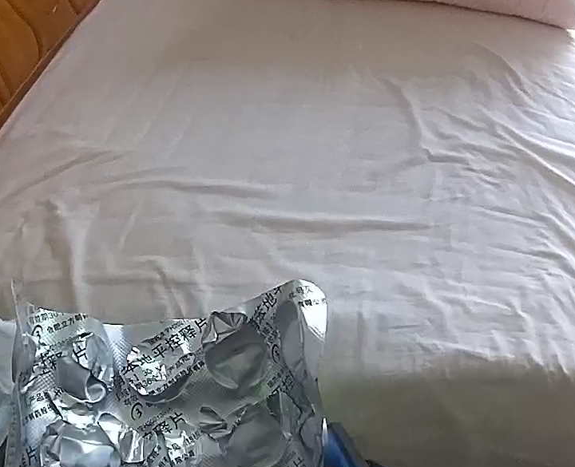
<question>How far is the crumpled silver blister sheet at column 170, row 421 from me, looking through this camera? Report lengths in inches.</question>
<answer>The crumpled silver blister sheet at column 170, row 421 sits about 3.9 in away.</answer>
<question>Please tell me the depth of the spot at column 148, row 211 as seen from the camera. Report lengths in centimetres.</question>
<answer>About 68.4 cm from the camera.</answer>
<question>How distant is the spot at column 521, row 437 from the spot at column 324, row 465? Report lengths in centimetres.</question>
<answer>53.6 cm</answer>
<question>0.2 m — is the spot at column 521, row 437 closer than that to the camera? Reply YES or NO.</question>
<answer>NO</answer>
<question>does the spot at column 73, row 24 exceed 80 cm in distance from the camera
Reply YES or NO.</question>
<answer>YES</answer>
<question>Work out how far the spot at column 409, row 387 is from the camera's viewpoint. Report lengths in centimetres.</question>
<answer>Somewhere near 51.1 cm.</answer>
